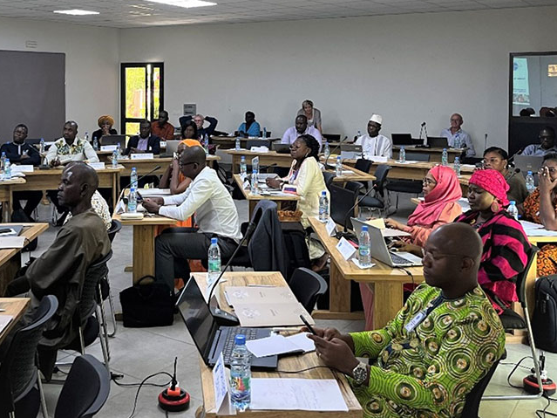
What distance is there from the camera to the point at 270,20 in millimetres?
13703

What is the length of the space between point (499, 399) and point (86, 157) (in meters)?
6.64

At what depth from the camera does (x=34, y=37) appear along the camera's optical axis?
13.9m

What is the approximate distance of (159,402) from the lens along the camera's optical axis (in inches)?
145

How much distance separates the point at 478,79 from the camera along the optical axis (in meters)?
12.0

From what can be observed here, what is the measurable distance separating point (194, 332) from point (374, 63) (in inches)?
437

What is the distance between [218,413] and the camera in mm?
2017

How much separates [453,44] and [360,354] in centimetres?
1034

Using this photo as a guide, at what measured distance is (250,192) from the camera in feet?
22.2

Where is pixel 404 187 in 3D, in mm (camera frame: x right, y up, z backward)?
(1639, 285, -9313)

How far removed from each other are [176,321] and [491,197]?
2409 millimetres

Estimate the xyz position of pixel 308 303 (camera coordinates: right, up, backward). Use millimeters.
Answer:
(132, -418, -3169)

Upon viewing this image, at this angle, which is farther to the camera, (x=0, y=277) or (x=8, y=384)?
(x=0, y=277)

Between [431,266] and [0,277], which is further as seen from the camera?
[0,277]

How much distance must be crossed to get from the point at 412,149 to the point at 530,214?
600 centimetres

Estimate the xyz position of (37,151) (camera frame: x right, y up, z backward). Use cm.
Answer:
(-311, 74, -914)

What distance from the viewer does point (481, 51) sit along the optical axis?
1186cm

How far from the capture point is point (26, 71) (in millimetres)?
13743

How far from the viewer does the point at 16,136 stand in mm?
9313

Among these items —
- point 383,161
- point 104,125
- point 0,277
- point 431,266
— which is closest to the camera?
point 431,266

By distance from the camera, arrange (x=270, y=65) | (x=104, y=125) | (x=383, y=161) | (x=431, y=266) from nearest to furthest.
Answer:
(x=431, y=266) → (x=383, y=161) → (x=104, y=125) → (x=270, y=65)

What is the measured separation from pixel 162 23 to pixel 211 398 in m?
13.4
